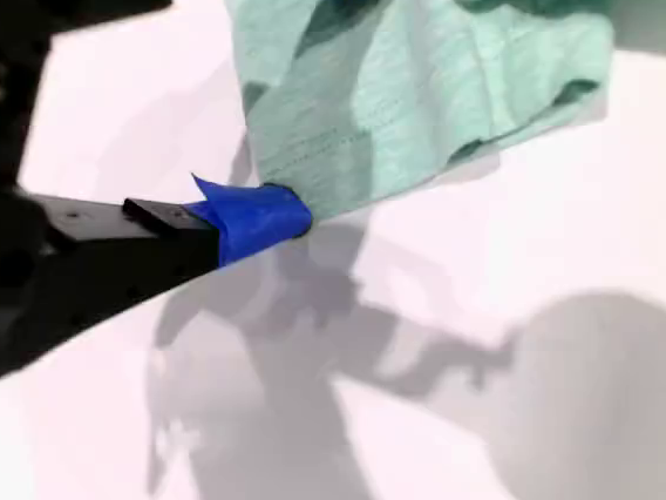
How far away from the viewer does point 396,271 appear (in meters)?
0.129

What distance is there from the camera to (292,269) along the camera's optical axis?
14.4 centimetres

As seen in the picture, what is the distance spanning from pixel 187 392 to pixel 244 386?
24 mm

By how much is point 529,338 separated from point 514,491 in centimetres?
3.8

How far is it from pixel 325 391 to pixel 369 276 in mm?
38

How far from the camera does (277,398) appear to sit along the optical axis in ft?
0.491

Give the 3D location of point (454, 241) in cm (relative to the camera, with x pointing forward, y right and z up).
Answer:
(12.1, 2.9, 0.2)

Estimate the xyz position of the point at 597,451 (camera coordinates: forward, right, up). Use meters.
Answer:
(0.109, 0.055, -0.046)

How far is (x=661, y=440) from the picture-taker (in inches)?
4.03

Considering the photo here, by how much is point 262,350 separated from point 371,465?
0.148 feet

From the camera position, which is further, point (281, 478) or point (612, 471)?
point (281, 478)

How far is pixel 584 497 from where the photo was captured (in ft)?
0.361

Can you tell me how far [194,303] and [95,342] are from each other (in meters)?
0.051

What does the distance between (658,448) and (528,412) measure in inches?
0.96

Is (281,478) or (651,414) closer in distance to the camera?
(651,414)

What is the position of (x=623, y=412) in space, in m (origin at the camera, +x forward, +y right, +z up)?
(0.106, 0.059, -0.036)

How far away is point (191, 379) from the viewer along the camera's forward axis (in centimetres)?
16.5

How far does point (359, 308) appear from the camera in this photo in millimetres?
135

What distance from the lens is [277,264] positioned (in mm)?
146

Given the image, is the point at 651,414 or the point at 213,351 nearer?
the point at 651,414

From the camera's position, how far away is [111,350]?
0.184 meters
